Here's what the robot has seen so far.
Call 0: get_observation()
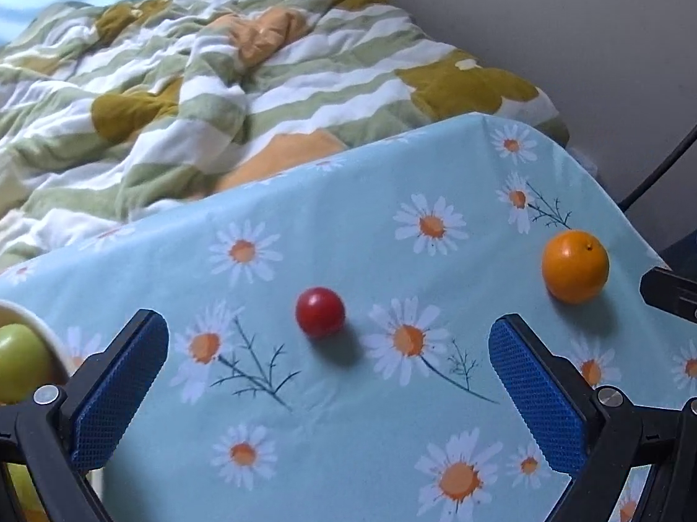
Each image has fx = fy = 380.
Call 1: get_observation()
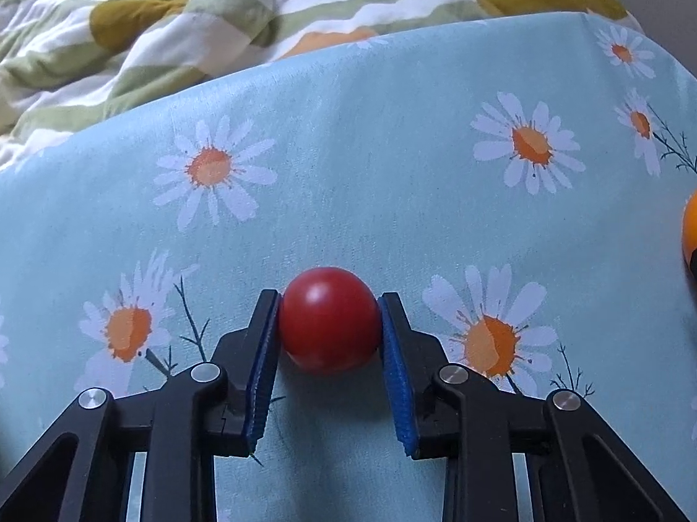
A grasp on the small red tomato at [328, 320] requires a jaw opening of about 3.0 centimetres.
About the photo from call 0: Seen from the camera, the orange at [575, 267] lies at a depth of 23.5 centimetres.
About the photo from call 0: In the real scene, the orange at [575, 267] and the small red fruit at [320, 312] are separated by 18.6 centimetres, point to point.
